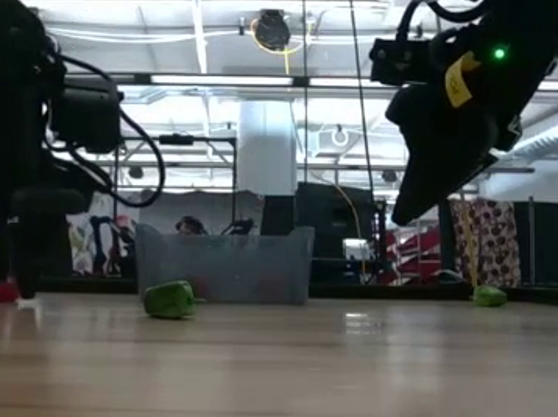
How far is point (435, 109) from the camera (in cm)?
29.7
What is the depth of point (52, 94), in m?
0.52
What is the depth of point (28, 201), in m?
0.42
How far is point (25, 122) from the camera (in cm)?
48.7
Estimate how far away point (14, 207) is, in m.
0.42
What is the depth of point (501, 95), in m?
0.34
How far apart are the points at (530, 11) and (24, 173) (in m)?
0.42
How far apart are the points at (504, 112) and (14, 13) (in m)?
0.42
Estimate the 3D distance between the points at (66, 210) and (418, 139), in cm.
28.6
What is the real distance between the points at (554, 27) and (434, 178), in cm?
11.5
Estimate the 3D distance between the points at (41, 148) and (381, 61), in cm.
32.2
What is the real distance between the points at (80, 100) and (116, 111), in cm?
3.7
